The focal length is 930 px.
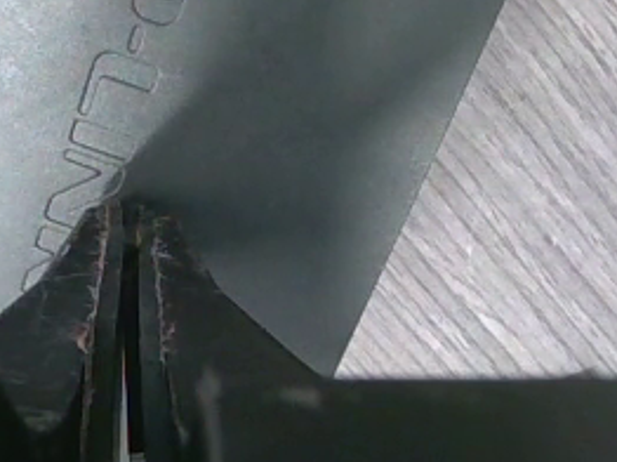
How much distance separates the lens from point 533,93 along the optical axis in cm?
17.1

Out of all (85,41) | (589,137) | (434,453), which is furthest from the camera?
(589,137)

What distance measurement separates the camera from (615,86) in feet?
0.563

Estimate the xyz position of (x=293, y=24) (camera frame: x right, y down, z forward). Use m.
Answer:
(-0.002, -0.031, 0.138)

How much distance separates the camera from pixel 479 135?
174 millimetres

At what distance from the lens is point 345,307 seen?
0.156m

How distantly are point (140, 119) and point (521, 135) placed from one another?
72 mm

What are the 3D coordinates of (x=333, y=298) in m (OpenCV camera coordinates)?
(0.003, 0.011, 0.155)

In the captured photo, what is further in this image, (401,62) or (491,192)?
(491,192)

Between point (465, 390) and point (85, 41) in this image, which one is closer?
point (465, 390)

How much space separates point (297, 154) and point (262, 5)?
2.4 centimetres

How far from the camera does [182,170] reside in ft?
0.477

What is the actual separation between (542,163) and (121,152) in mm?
79

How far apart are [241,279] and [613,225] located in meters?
0.073

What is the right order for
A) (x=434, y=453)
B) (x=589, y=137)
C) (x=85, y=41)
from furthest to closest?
(x=589, y=137) → (x=85, y=41) → (x=434, y=453)

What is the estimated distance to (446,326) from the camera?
18.9cm

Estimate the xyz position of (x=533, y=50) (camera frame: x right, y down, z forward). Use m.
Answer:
(0.039, -0.032, 0.168)

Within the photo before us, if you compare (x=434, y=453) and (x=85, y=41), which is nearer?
(x=434, y=453)

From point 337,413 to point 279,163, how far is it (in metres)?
0.112

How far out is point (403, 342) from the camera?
190 millimetres

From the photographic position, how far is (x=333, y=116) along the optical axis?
14.3 centimetres

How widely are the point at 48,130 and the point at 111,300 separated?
0.049 meters

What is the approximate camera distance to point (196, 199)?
147mm
